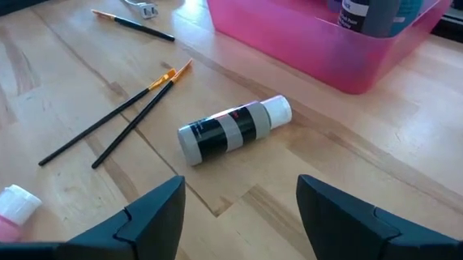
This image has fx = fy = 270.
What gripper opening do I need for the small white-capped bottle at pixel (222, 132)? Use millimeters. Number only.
33
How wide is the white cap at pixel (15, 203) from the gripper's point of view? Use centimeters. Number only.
2.6
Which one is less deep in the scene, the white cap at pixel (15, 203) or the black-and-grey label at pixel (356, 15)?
white cap
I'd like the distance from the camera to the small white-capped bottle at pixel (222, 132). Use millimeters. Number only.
217
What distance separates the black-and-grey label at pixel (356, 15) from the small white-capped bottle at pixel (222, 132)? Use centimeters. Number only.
16.4
